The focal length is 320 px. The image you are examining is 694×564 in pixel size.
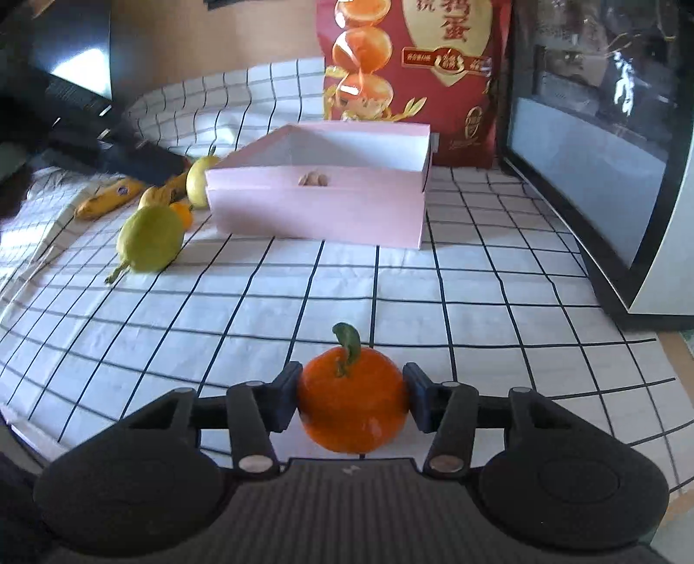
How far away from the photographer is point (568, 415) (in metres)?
0.066

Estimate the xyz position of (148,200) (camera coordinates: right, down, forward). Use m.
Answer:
(-0.249, -0.111, 0.328)

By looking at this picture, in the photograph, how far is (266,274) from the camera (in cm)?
24.5

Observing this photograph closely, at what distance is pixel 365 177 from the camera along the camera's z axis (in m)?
0.233

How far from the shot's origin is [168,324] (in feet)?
0.672

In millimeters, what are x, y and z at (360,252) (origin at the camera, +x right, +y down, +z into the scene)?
(6, -31, 261)

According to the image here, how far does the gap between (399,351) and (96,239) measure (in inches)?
16.01

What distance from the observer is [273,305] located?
0.712 ft

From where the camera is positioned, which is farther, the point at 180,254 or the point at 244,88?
the point at 244,88

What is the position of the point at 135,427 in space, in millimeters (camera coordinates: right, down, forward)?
(-54, 34, 62)

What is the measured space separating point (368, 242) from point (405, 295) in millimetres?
69

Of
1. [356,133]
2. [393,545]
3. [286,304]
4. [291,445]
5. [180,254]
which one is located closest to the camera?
[393,545]

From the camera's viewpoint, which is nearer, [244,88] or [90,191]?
[90,191]

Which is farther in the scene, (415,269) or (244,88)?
(244,88)

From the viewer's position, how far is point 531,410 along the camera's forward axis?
0.239ft

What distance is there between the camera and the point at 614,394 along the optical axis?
14.1 centimetres

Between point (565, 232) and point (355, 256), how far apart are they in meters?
0.229

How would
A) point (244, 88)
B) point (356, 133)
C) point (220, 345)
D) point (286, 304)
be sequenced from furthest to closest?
point (244, 88), point (356, 133), point (286, 304), point (220, 345)

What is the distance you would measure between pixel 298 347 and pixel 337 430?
0.092 metres

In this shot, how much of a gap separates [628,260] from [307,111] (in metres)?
0.508

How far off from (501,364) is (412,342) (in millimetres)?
54

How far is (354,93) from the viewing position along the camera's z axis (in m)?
0.379

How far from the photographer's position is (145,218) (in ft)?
0.741
